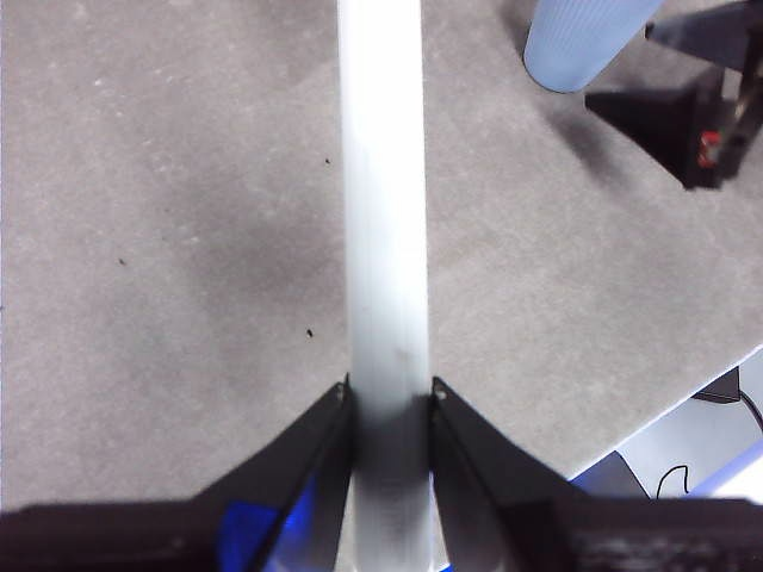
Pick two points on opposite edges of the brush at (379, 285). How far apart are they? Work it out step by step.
Actual span ≈ 1.8 cm
Endpoints: (346, 287), (427, 284)
Apparent span = sqrt((427 - 346)^2 + (287 - 284)^2) = 81 px
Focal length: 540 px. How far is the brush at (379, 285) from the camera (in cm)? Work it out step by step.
Distance = focal length * actual span / apparent span = 540 * 1.8 / 81 = 12.0 cm
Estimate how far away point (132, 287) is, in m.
0.334
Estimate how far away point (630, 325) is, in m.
0.358
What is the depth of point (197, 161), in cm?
36.6
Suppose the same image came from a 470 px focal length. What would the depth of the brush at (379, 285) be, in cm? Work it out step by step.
Distance = focal length * actual span / apparent span = 470 * 1.8 / 81 = 10.4 cm
